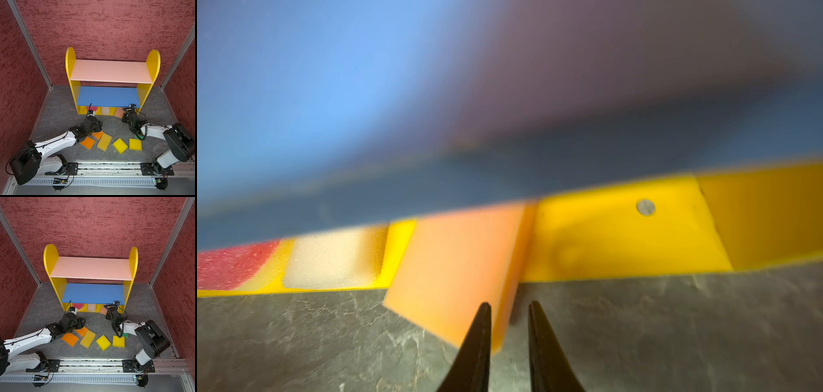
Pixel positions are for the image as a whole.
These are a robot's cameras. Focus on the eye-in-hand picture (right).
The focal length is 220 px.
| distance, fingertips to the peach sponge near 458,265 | 4.0 cm |
